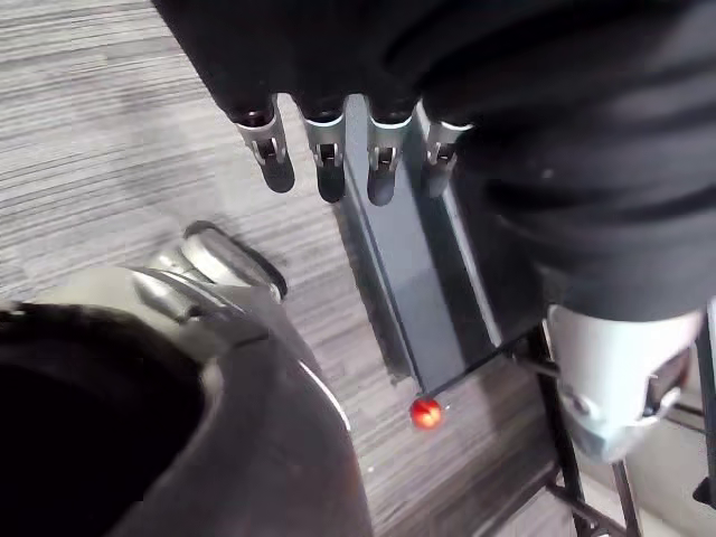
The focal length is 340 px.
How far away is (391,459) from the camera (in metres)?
0.842

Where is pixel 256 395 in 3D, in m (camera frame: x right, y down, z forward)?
(-0.045, 0.047, 0.137)

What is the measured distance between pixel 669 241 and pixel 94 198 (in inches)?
28.59

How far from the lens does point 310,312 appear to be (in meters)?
0.725

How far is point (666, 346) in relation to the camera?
0.283 ft

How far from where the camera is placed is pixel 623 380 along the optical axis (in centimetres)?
10.0

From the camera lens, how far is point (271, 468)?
0.360 feet

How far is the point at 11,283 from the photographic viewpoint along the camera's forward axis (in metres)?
0.527

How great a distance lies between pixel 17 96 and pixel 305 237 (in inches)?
19.68

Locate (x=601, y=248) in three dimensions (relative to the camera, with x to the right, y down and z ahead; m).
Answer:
(0.046, -0.006, 0.068)

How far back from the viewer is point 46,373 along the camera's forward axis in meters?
0.134

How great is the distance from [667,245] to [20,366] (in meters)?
0.208

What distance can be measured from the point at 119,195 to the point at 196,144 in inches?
6.11

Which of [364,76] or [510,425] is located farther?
[510,425]

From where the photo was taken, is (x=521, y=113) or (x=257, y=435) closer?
(x=521, y=113)

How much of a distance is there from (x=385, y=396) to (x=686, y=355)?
778 millimetres

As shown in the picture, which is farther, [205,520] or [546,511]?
[546,511]

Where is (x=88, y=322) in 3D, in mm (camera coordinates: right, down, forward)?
(-128, 20, 155)

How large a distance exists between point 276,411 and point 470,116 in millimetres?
123

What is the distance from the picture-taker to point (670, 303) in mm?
75

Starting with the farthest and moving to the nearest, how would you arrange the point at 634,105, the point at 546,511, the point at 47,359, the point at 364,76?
the point at 546,511, the point at 47,359, the point at 364,76, the point at 634,105

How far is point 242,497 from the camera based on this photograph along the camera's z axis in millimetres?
94

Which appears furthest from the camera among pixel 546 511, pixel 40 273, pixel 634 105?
pixel 546 511
